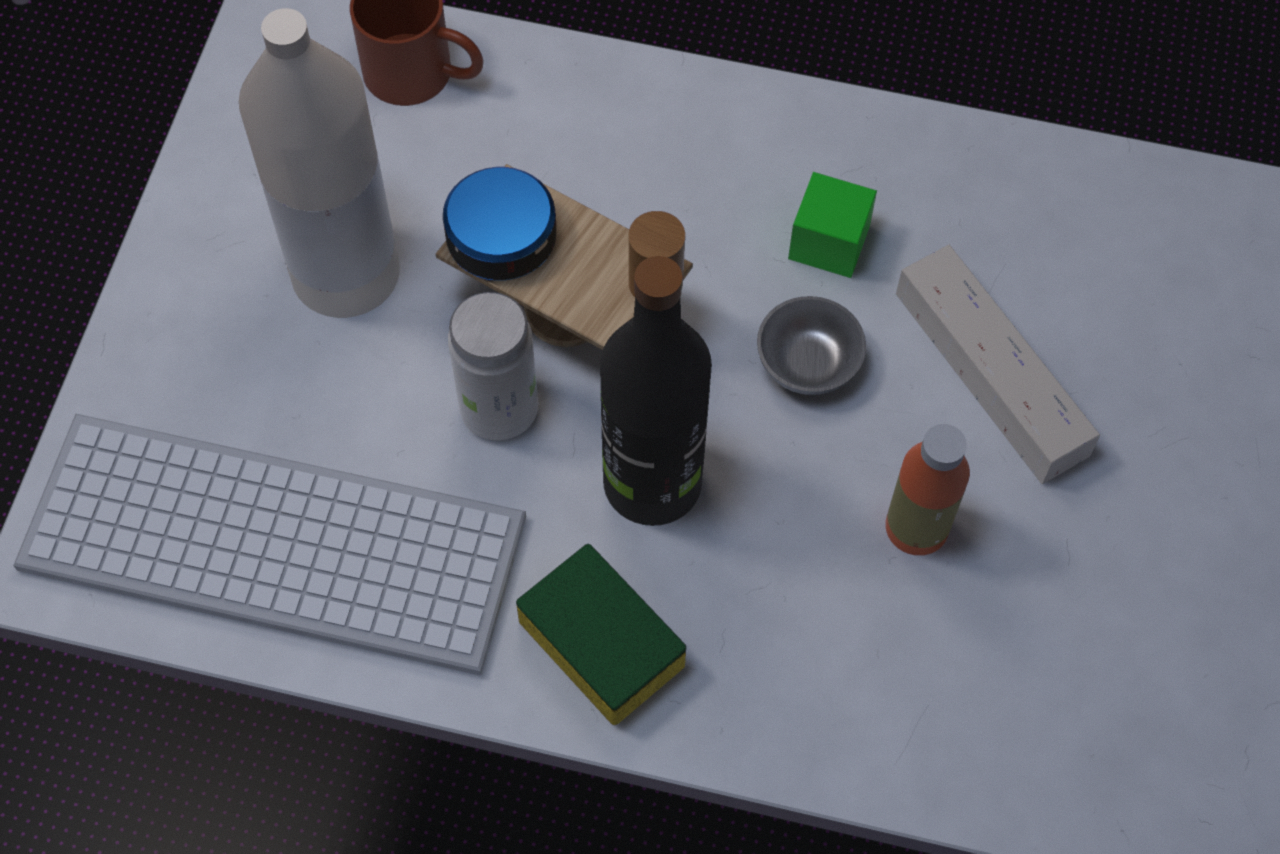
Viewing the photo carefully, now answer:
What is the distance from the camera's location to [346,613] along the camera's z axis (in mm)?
1404

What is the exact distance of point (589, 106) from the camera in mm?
1628

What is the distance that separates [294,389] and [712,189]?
1.247 ft

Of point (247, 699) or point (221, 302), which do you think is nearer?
point (221, 302)

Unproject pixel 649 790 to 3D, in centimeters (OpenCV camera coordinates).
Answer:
(1.0, 39.2, 207.5)

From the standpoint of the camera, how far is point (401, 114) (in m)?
1.623

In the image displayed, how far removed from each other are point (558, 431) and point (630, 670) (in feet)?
0.723

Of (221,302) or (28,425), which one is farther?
(28,425)

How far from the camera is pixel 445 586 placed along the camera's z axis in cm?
141.4

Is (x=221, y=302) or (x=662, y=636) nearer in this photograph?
(x=662, y=636)

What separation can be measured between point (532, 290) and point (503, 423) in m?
0.103

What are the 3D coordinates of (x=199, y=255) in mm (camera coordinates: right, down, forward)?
(-357, -139, 1559)

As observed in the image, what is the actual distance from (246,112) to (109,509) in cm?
32.5

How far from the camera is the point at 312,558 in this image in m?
1.423

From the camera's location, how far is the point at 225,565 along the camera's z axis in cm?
142.0

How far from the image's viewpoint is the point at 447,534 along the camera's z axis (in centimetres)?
143.2

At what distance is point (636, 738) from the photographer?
1380 mm
